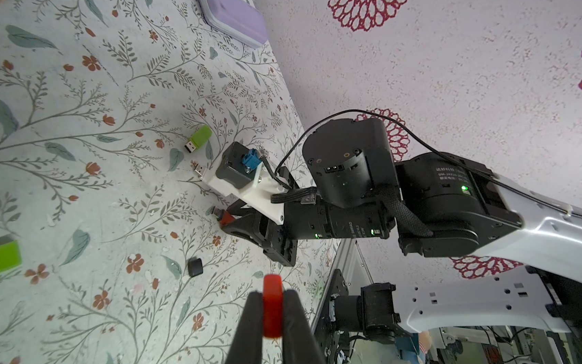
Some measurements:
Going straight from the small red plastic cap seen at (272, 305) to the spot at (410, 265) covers 0.83 meters.
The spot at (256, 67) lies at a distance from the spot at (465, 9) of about 0.48 meters.
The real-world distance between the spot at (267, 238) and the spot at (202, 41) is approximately 0.34 meters.
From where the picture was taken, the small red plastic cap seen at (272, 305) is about 0.09 meters away.
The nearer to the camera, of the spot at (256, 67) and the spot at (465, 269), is the spot at (256, 67).
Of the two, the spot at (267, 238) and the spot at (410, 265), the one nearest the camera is the spot at (267, 238).
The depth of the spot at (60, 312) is 0.17 meters.
